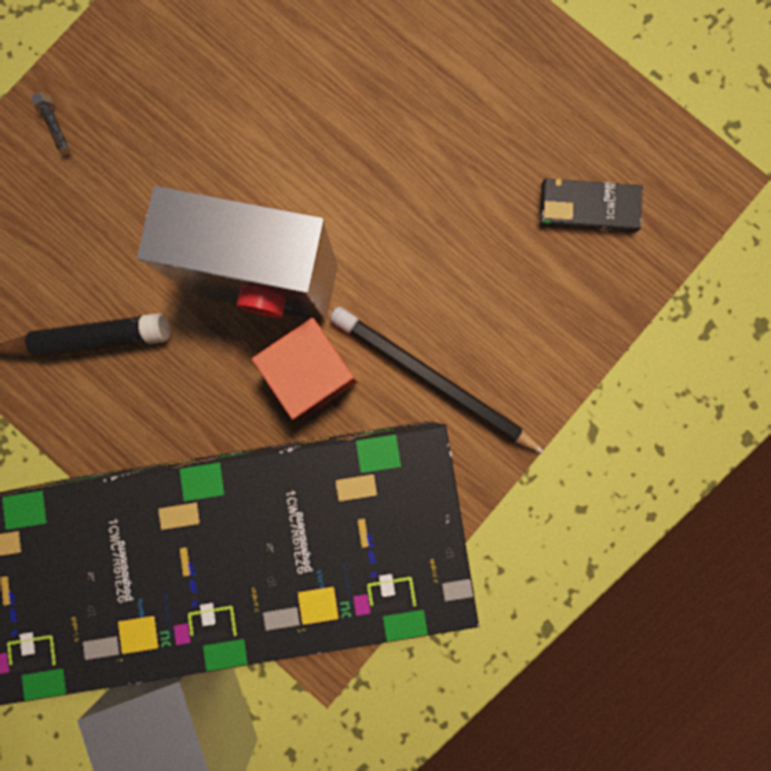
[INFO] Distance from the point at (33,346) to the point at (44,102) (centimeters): 14
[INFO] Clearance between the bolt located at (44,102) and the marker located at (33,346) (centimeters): 10
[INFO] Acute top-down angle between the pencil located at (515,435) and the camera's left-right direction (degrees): 34
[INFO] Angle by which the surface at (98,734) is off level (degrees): 0
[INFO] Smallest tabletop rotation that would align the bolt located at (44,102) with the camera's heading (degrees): 26
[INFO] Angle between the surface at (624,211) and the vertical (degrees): 90
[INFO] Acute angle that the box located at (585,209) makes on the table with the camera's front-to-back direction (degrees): 86
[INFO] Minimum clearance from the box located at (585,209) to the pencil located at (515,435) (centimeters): 10
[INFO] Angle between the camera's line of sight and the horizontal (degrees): 87
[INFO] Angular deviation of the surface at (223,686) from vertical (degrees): 0
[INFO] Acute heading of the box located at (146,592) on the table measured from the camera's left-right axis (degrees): 9
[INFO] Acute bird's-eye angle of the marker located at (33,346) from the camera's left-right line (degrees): 8
